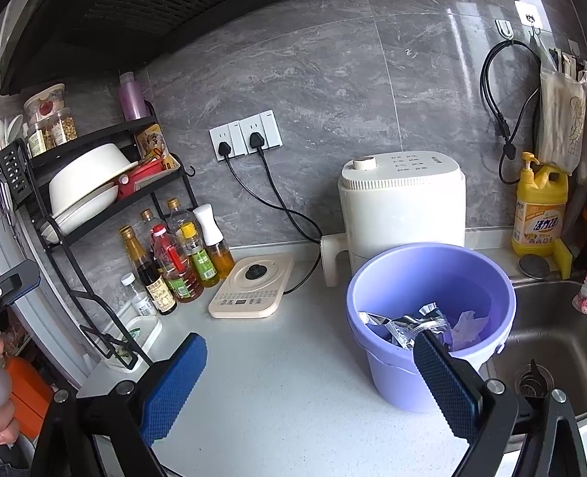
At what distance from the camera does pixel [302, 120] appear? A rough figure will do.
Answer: Around 52 cm.
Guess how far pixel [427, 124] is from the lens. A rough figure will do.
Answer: Around 45 cm.
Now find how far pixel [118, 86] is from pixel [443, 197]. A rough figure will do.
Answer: Around 87 cm.
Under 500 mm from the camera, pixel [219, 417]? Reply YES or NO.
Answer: YES.
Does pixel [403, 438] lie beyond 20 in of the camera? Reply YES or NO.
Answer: NO.
